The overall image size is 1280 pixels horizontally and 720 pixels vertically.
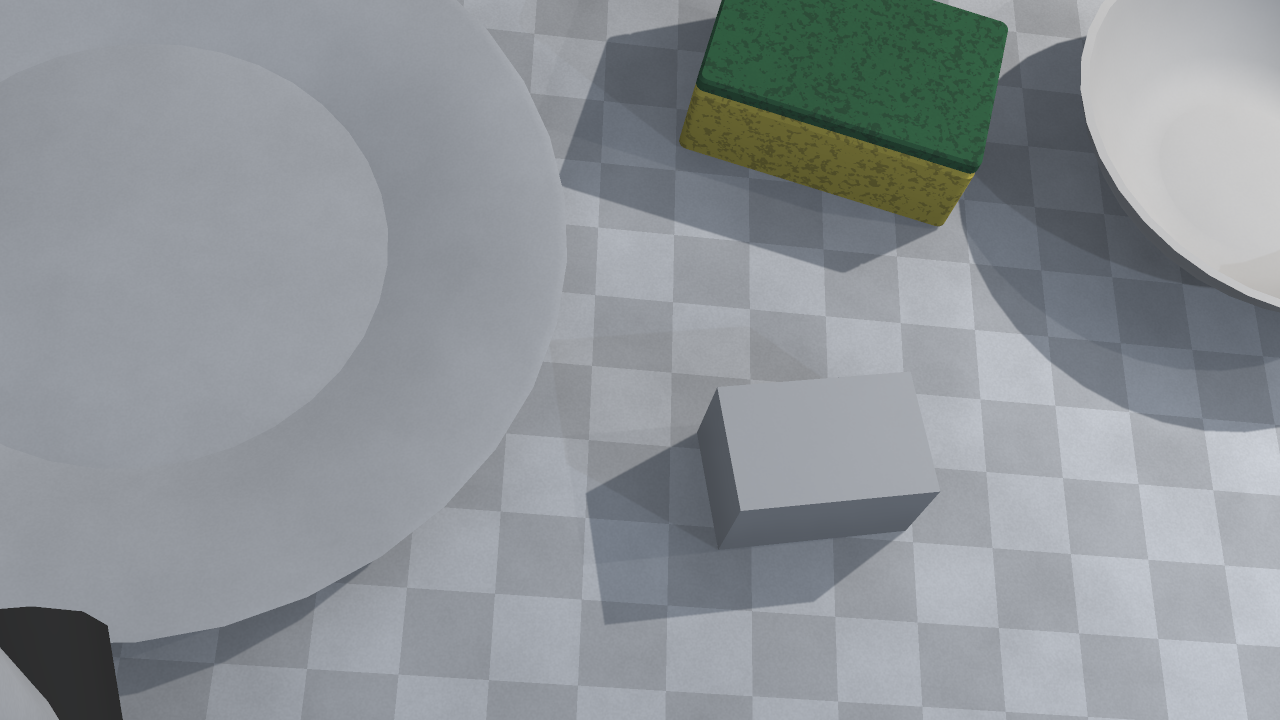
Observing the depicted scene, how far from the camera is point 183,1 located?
1.613ft

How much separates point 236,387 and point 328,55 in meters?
0.119

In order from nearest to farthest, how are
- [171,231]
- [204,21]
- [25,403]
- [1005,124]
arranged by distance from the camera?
[25,403], [171,231], [204,21], [1005,124]

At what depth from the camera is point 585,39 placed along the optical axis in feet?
1.702

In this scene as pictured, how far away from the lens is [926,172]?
1.574 feet

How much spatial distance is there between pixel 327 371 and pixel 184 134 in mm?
94

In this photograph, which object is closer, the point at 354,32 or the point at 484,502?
the point at 484,502

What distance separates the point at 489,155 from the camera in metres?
0.476

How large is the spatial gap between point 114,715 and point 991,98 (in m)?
0.328

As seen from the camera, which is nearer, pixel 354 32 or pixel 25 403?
pixel 25 403

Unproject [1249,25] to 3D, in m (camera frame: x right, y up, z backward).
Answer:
(0.217, 0.119, -0.542)

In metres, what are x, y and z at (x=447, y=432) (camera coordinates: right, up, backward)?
(-0.055, -0.021, -0.432)

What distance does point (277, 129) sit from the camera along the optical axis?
1.578ft

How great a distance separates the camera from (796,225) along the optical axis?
498 mm

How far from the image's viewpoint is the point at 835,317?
485 mm

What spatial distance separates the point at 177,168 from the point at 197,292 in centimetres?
4.4

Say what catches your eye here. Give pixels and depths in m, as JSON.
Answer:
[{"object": "block", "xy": [815, 459], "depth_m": 0.425}]

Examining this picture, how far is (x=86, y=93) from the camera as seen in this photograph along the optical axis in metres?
0.477
